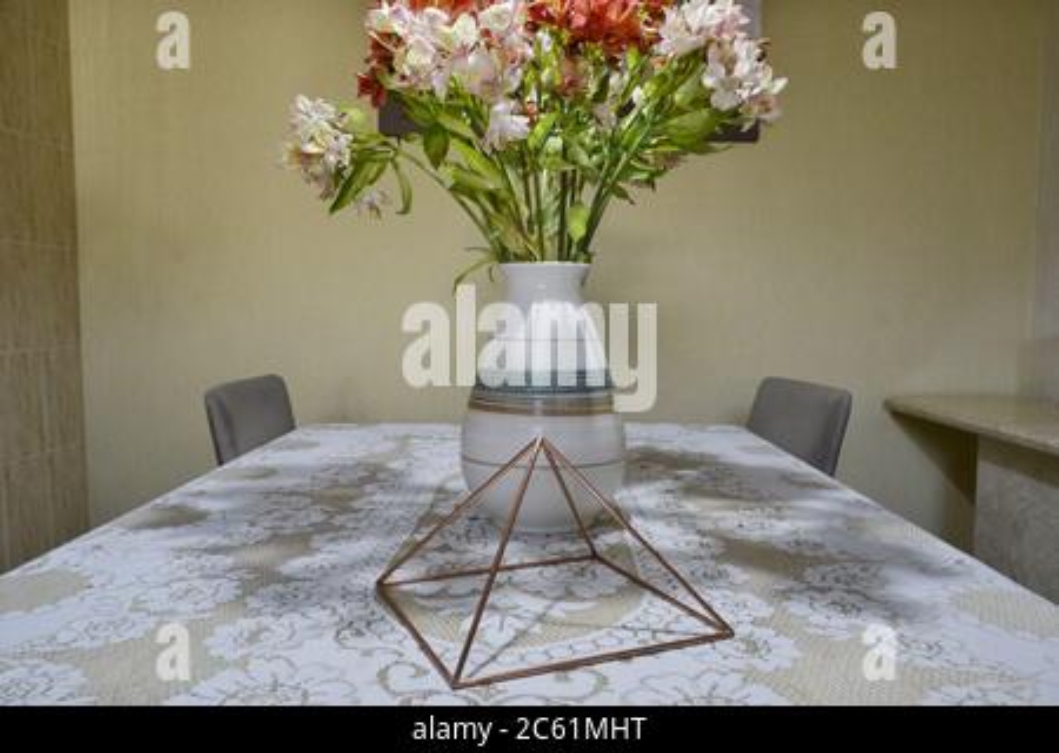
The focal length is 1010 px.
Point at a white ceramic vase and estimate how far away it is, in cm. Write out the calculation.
Position in the image: (544, 401)
Endpoints: (542, 532), (549, 264)
Span in the image = sqrt((549 - 542)^2 + (532 - 264)^2) = 268 px
True span ≈ 33.3 cm
Distance from the camera = focal length * true span / span in the image = 1010 * 33.3 / 268 = 125.5 cm
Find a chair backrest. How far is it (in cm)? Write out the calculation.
Position in the image: (803, 420)
Endpoints: (756, 396), (841, 441)
Span in the image = sqrt((841 - 756)^2 + (441 - 396)^2) = 96 px
True span ≈ 20.1 cm
Distance from the camera = focal length * true span / span in the image = 1010 * 20.1 / 96 = 211.5 cm
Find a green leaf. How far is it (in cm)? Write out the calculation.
Position in the image: (693, 128)
Endpoints: (667, 135), (718, 118)
Span in the image = sqrt((718 - 667)^2 + (135 - 118)^2) = 54 px
True span ≈ 6.4 cm
Distance from the camera = focal length * true span / span in the image = 1010 * 6.4 / 54 = 119.7 cm
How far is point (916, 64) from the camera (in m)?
2.847
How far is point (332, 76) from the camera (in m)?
2.847
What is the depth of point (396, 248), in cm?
290.8
